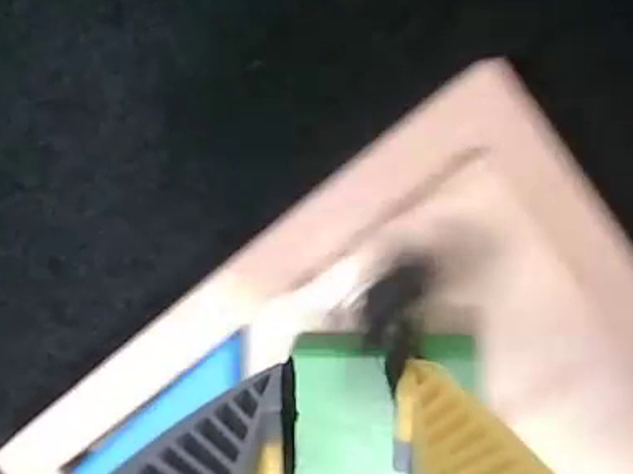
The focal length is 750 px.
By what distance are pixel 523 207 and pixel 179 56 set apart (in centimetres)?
6.0

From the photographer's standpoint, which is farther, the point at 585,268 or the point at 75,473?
the point at 75,473

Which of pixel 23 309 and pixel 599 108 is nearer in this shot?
pixel 599 108

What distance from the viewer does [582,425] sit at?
0.129 metres

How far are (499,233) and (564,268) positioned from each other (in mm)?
12

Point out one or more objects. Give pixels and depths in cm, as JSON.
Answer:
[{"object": "tray", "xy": [594, 367], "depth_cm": 12.6}]

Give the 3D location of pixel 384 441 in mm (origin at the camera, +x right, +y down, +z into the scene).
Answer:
(12, 36, 132)

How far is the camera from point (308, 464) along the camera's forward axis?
13.5cm

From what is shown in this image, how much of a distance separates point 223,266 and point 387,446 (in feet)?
0.141

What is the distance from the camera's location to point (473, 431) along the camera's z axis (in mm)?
106

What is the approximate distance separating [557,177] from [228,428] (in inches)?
2.44

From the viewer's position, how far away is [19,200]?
0.435ft

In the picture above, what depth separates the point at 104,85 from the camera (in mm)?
125

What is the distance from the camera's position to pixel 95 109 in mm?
126

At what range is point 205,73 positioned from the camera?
122mm

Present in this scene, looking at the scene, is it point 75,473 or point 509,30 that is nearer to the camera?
point 509,30

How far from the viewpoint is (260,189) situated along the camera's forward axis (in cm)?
12.6

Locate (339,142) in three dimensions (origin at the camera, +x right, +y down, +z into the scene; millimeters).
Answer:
(4, -15, 123)
